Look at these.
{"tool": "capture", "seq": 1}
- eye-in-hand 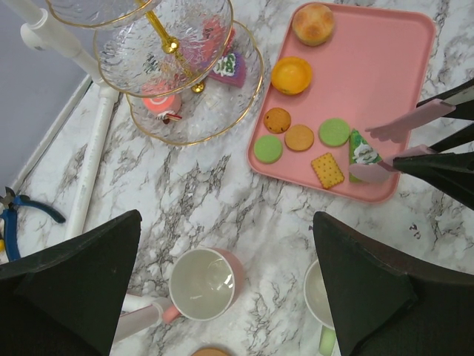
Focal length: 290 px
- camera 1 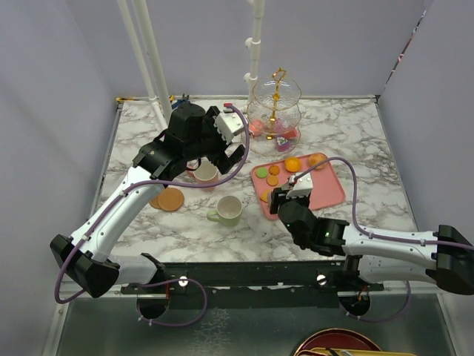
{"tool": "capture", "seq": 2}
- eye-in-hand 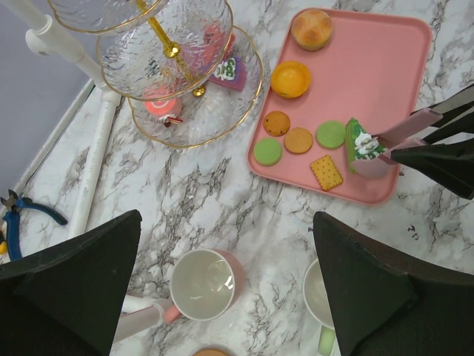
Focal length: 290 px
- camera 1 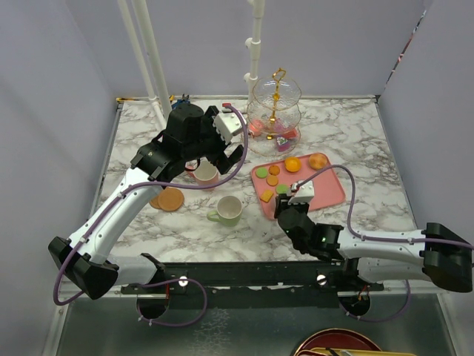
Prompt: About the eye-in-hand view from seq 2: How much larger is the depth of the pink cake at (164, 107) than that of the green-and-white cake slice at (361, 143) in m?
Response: The depth of the pink cake at (164, 107) exceeds that of the green-and-white cake slice at (361, 143) by 0.114 m.

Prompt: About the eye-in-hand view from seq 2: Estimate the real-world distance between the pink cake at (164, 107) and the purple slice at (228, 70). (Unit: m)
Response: The distance of the pink cake at (164, 107) from the purple slice at (228, 70) is about 0.123 m.

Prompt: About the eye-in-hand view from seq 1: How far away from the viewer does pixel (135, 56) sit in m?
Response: Pixel (135, 56) appears at a camera distance of 0.410 m.

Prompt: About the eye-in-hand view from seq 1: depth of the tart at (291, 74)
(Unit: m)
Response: The z-distance from the camera to the tart at (291, 74) is 0.449 m.

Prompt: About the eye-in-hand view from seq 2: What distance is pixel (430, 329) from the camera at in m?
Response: Pixel (430, 329) sits 0.061 m from the camera.

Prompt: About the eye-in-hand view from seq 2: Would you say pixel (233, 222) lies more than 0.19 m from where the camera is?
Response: Yes.

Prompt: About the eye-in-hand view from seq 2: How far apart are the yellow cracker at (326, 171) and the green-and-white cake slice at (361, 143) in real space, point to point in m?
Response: The distance from the yellow cracker at (326, 171) to the green-and-white cake slice at (361, 143) is 0.074 m.

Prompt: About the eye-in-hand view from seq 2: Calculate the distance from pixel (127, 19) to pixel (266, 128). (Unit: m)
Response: The distance from pixel (127, 19) to pixel (266, 128) is 0.246 m.

